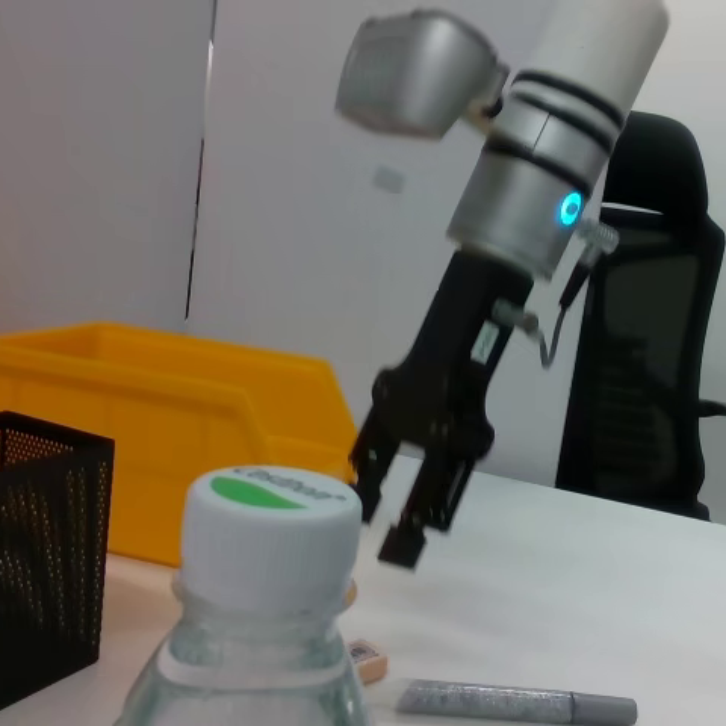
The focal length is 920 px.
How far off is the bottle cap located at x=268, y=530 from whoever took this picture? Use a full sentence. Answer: Looking through the camera, the bottle cap located at x=268, y=530 is about 6.2 in away.
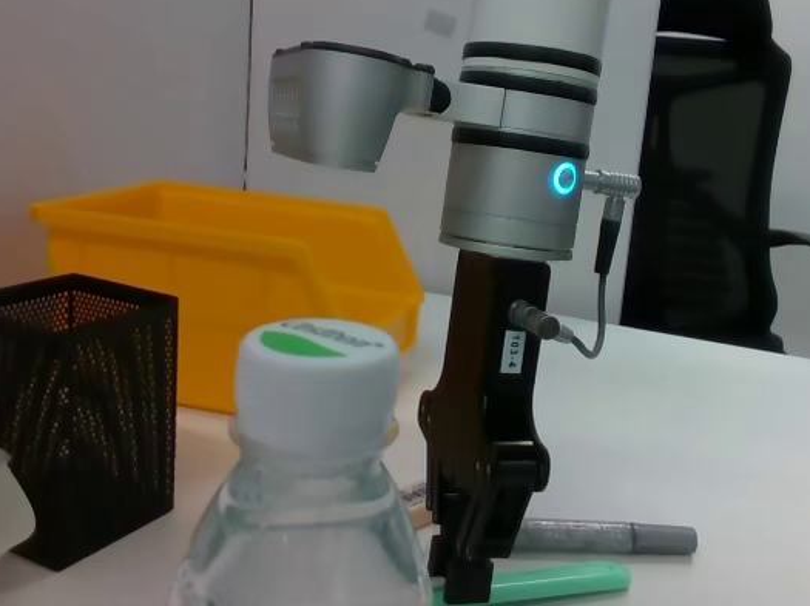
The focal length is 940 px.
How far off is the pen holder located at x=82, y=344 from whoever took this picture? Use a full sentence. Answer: Looking through the camera, the pen holder located at x=82, y=344 is about 15.6 in away.
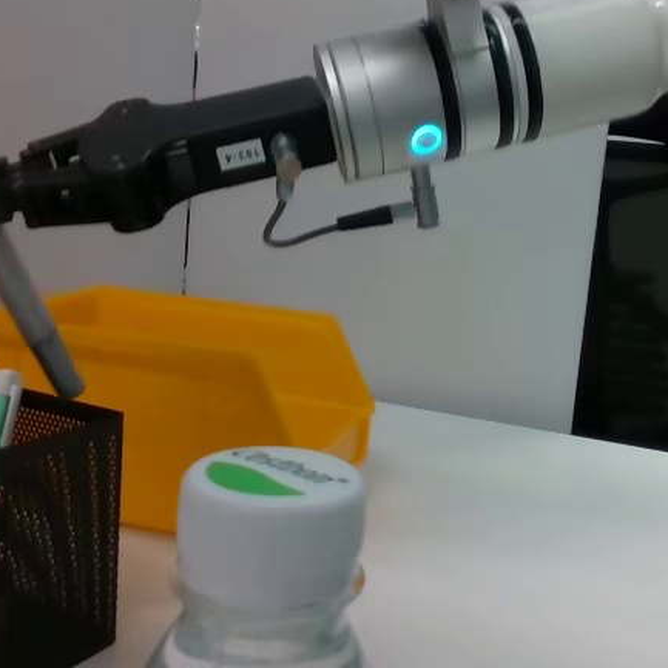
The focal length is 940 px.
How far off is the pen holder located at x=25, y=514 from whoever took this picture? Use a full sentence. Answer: Looking through the camera, the pen holder located at x=25, y=514 is about 15.1 in away.
